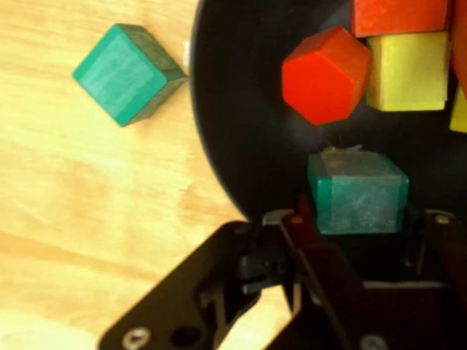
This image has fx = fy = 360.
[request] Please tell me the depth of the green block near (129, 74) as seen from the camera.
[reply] about 18.6 centimetres
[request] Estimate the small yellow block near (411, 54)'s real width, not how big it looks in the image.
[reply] about 3.3 centimetres
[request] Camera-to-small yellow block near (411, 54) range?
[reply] about 15.8 centimetres
